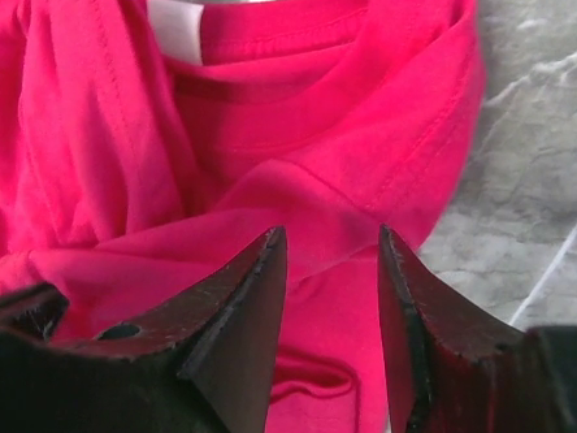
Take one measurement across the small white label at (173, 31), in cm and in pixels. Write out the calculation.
Actual span ≈ 2.3 cm
Edge pixels: (172, 58), (175, 1)
Span in the image = sqrt((175 - 172)^2 + (58 - 1)^2) = 57 px
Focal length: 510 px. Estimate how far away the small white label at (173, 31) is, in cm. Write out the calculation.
Distance = focal length * actual span / span in the image = 510 * 2.3 / 57 = 20.6 cm
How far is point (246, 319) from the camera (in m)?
0.098
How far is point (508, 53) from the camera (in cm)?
18.4
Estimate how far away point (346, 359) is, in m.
0.230
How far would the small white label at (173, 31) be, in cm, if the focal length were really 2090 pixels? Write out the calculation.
Distance = focal length * actual span / span in the image = 2090 * 2.3 / 57 = 84.3 cm
